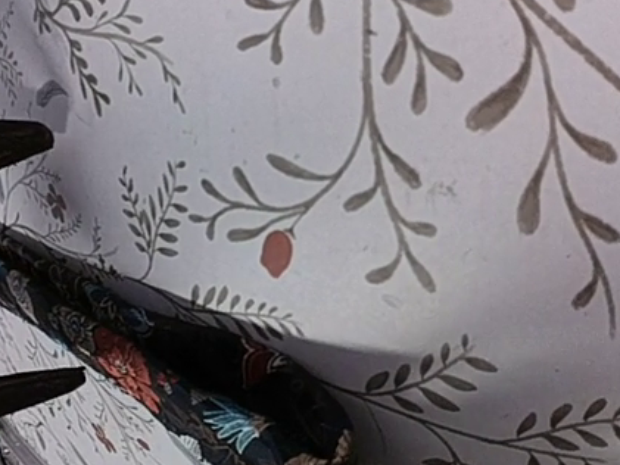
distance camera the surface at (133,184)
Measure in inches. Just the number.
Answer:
4.9
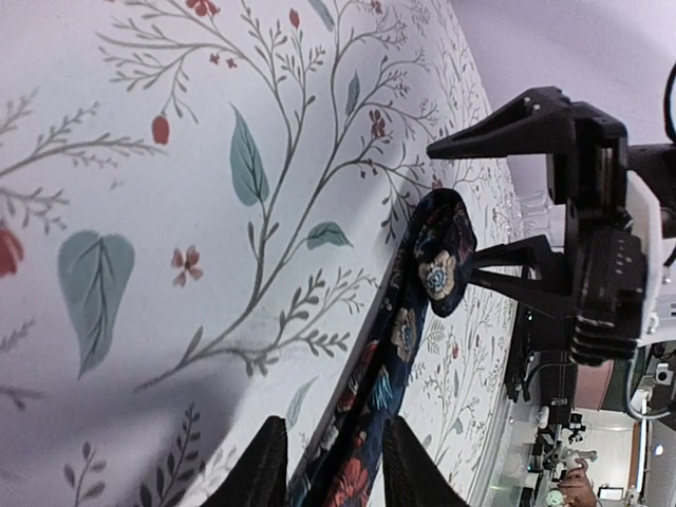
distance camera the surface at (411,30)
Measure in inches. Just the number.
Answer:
9.1
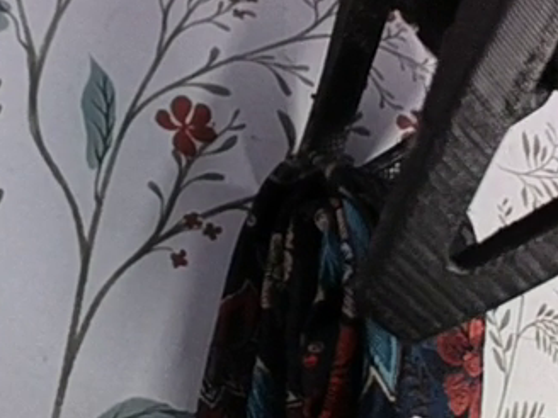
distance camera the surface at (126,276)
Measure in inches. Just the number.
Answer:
4.7
